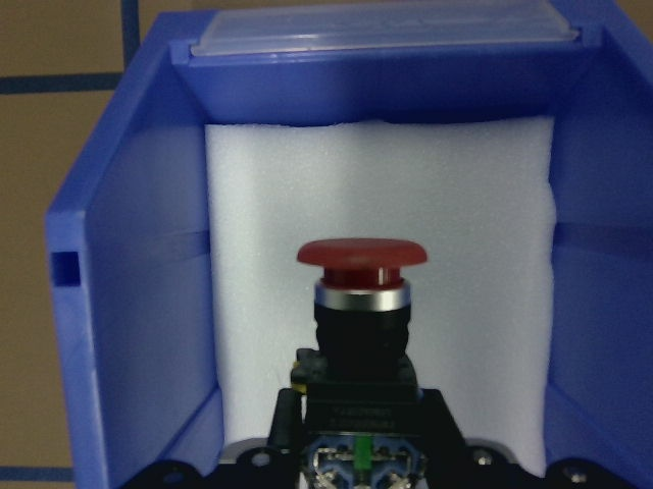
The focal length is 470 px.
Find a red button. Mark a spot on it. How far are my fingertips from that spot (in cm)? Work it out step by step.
Where the fingertips would meet: pixel (365, 415), depth: about 16.0 cm
Red button: pixel (354, 262), depth: about 13.4 cm
Forward = object depth - fingertip depth = 13.4 - 16.0 = -2.6 cm
Right of the fingertips: about -0.5 cm
Down from the fingertips: about -5.3 cm
Total distance = sqrt(forward^2 + right^2 + down^2) = sqrt((-2.6)^2 + (-0.5)^2 + (-5.3)^2) = 5.9 cm
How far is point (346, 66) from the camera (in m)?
0.204
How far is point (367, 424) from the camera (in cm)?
13.3
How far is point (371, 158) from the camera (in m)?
0.237
